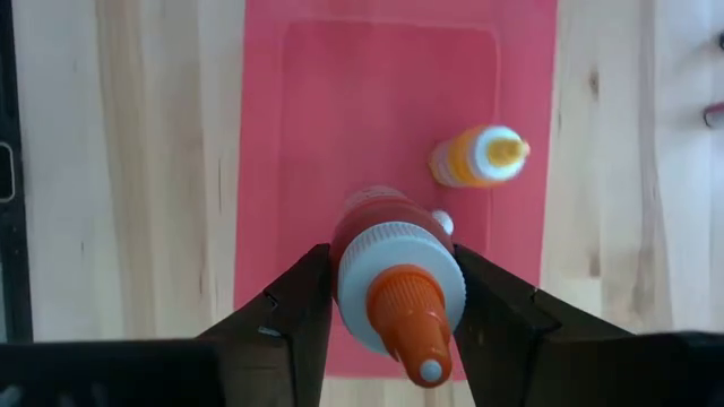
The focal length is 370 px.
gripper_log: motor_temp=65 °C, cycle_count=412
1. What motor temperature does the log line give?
The log gives a motor temperature of 65 °C.
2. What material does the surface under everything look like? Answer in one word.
Wood
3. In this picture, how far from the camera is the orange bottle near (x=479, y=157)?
18.8 cm
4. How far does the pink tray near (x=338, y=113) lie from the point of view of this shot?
28.2 cm
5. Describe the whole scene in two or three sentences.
Seen from above, two black gripper fingers hold a bottle with a white collar and an orange tip. Below it is a pink tray-like object on a pale wooden surface, with a smaller yellow and white bottle on the right side of the tray. Parts of dark objects show at the left and right edges of the view.
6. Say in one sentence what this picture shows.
A black gripper holds a bottle with an orange nozzle and a white collar above a pink tray, with a smaller yellow-tipped bottle nearby.
